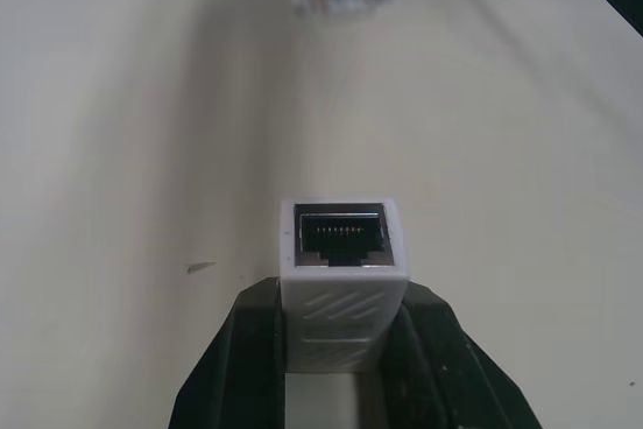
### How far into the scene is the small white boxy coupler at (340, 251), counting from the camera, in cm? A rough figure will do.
8 centimeters

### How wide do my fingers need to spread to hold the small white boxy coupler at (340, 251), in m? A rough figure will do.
0.02 meters

